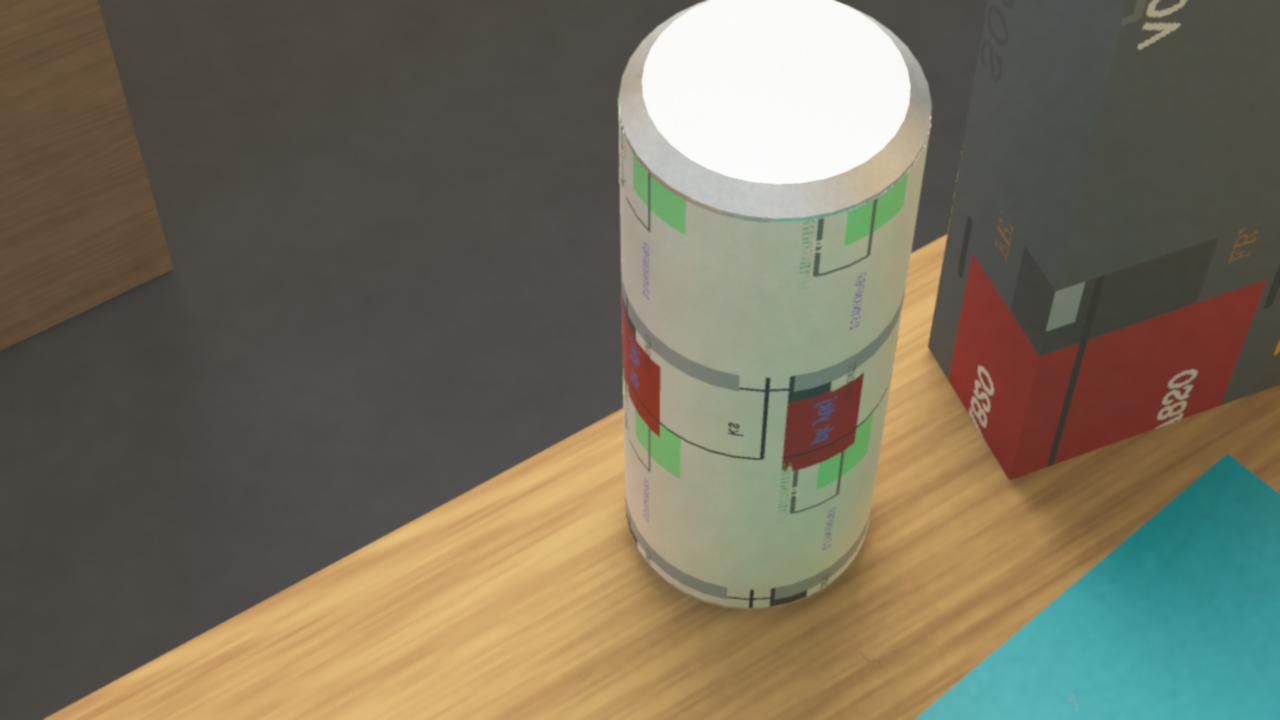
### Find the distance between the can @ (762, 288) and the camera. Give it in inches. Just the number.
14.2

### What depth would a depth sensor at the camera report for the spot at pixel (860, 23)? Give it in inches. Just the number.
14.4

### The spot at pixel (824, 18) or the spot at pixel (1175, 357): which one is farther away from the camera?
spot at pixel (1175, 357)

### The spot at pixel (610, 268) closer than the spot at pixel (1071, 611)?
No.

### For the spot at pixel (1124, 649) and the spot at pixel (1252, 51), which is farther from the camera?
spot at pixel (1124, 649)

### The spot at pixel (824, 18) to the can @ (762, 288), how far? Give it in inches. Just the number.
1.9

